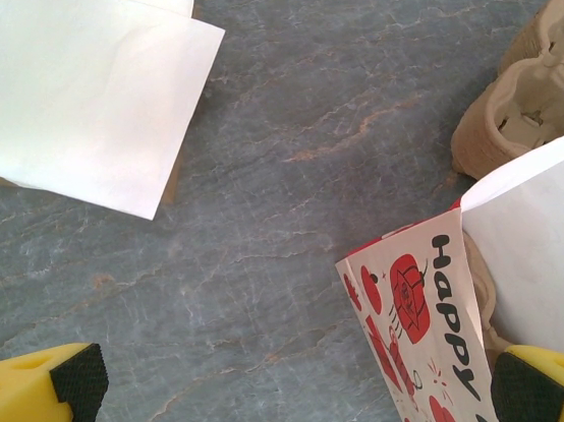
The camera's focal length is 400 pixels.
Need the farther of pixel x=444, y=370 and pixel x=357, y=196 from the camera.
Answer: I think pixel x=357, y=196.
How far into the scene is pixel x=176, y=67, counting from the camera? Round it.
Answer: Roughly 38 cm.
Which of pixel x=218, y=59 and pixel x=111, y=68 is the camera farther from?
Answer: Pixel x=218, y=59 lies farther out.
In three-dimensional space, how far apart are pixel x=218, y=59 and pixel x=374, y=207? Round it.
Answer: About 24 cm, straight-line.
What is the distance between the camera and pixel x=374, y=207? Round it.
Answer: About 42 cm from the camera.
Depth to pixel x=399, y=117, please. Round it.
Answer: 45 cm from the camera.
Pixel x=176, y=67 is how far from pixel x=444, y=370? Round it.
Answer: Best guess: 34 cm.
